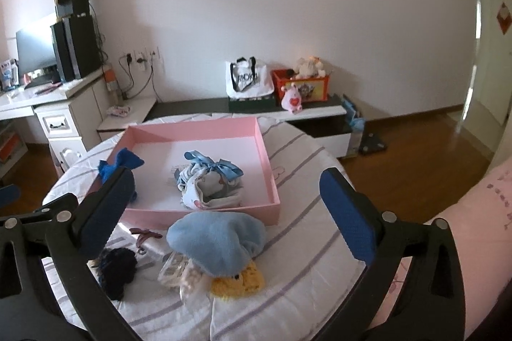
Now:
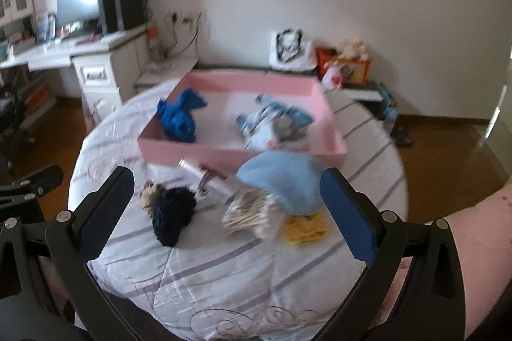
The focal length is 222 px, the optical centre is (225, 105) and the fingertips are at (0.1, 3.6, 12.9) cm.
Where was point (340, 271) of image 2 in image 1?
[279, 320]
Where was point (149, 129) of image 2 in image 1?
[92, 191]
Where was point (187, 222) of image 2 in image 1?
[130, 279]
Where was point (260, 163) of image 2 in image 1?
[183, 226]
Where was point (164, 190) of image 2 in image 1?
[106, 251]
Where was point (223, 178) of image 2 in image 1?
[158, 237]
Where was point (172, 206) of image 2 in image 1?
[112, 268]
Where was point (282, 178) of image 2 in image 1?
[200, 243]
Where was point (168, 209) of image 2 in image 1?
[108, 270]
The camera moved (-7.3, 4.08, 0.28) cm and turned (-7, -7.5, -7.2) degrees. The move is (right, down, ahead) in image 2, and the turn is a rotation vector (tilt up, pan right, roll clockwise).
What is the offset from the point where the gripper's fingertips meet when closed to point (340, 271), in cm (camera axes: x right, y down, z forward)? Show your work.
In image 1: (279, 320)
Lens distortion: too large to triangulate
Depth by eye: about 16.6 cm
Right of the camera: about 12.5 cm
Down from the camera: about 18.1 cm
Offset = (right, down, depth) - fingertips = (12.5, 18.1, 16.6) - (0.1, 3.6, 12.9) = (12.4, 14.5, 3.7) cm
Is that point where the fingertips would close? no
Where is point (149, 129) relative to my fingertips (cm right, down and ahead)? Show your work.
In image 1: (92, 191)
Lens distortion: too large to triangulate
Depth by eye: about 34.6 cm
Right of the camera: about -12.4 cm
Down from the camera: about 3.9 cm
Offset = (right, down, depth) - fingertips = (-12.4, 3.9, 34.6) - (0.1, 3.6, 12.9) = (-12.5, 0.3, 21.7) cm
Is that point where the fingertips would close? no
